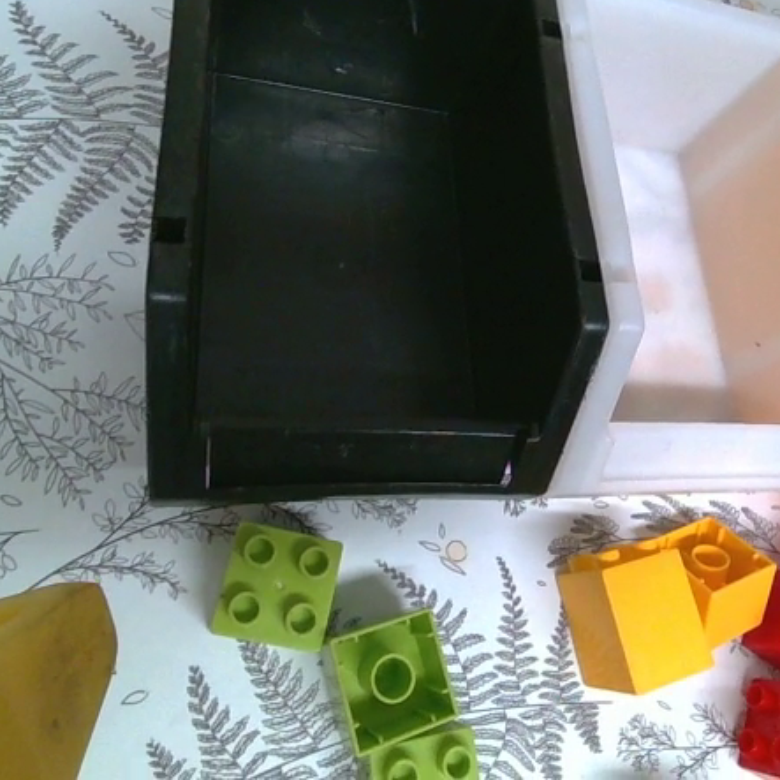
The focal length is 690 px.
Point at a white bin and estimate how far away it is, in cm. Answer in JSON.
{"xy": [728, 199], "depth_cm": 31.6}
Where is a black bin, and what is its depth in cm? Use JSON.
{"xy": [375, 300], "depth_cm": 25.6}
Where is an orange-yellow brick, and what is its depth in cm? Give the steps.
Location: (638, 638)
Edge pixels: (572, 640), (697, 609)
Span in the image = sqrt((697 - 572)^2 + (640 - 609)^2) = 129 px
Physical span: about 4.3 cm
Depth = focal length * physical span / span in the image = 690 * 4.3 / 129 = 23.0 cm
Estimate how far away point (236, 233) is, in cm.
24.6
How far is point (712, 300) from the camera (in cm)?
31.3
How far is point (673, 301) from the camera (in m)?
0.305
